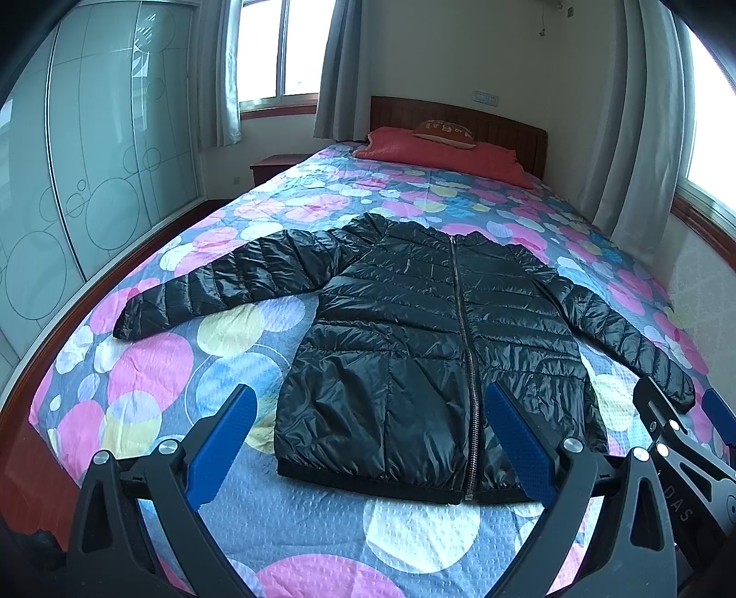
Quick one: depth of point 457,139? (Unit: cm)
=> Point 457,139 sits 128 cm from the camera.
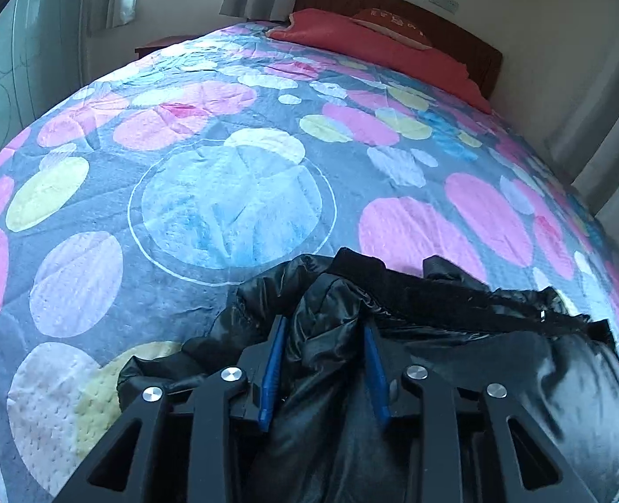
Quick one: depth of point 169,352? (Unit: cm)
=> Point 169,352 sits 11 cm from the camera.
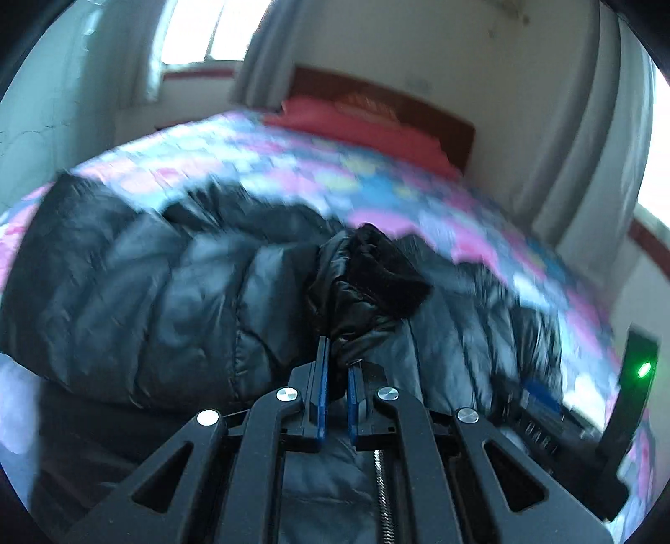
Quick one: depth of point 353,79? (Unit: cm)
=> Point 353,79 sits 119 cm from the camera.
